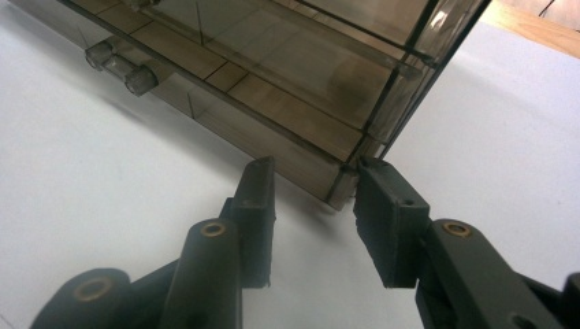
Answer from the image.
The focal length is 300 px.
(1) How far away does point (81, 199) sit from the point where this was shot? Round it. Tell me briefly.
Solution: Looks like 12 cm.
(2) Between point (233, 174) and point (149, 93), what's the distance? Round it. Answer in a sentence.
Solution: I'd say 7 cm.
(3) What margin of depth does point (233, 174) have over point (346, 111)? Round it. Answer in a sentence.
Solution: Point (233, 174) is farther by 4 cm.
